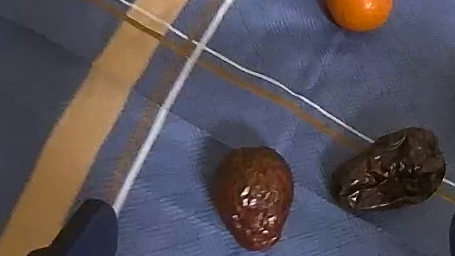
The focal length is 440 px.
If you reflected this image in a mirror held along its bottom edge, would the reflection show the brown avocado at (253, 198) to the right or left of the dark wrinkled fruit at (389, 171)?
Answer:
left
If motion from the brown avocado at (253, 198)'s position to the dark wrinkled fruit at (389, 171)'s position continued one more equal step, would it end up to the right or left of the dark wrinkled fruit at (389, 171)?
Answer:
right
